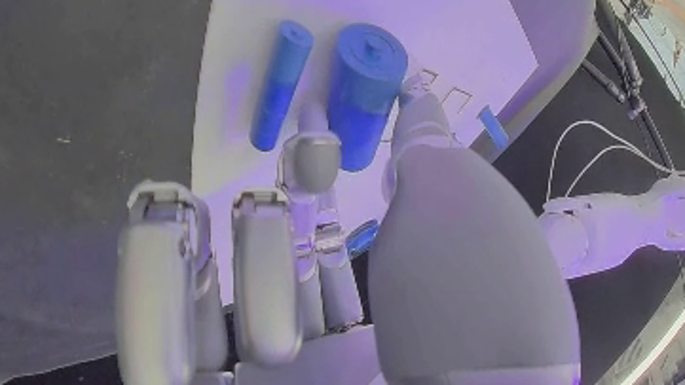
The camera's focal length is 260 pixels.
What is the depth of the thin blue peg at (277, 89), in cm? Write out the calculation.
Physical size ≈ 5.1 cm
Edge pixels: (258, 149), (299, 25)
Apparent size = sqrt((299 - 258)^2 + (149 - 25)^2) = 131 px
Depth = focal length * physical size / apparent size = 260 * 5.1 / 131 = 10.1 cm
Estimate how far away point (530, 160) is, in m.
0.674
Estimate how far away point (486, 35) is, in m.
0.181
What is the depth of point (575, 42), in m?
0.366
